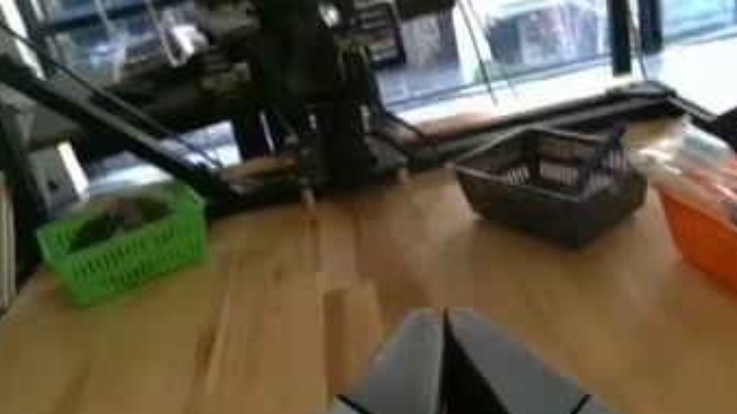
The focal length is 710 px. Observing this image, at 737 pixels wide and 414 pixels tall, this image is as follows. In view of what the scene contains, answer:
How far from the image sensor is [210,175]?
2.595 ft

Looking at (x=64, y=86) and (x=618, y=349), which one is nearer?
(x=618, y=349)

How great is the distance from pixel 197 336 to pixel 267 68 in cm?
23.6

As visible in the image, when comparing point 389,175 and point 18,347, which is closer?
point 18,347

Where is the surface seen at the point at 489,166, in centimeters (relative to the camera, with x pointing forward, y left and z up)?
(69.0, -11.9, 3.9)

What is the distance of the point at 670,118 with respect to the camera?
0.79 m

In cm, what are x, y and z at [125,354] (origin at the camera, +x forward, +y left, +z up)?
(57.7, 19.8, -12.0)

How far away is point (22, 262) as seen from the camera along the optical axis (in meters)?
0.78

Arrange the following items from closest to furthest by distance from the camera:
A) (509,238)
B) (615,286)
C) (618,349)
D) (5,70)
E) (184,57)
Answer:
(618,349)
(615,286)
(509,238)
(5,70)
(184,57)

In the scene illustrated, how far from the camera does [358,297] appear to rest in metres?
0.58

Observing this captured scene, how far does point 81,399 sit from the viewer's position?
53.2 centimetres

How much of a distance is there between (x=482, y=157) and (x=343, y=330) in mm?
238

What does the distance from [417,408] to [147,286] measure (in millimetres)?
653

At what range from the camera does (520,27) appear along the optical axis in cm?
384.1

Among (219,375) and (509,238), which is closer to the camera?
(219,375)

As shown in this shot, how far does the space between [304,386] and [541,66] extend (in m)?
3.68

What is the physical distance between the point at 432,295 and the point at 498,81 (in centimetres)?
353.3

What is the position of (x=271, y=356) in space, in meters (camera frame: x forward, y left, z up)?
(0.533, 0.073, -0.112)

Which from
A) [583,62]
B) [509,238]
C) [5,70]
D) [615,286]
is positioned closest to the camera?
[615,286]

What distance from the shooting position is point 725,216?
48.2 cm

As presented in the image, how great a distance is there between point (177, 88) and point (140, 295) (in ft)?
1.93

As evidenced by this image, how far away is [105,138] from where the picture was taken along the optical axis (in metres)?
0.77

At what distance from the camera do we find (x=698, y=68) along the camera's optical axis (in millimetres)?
3553
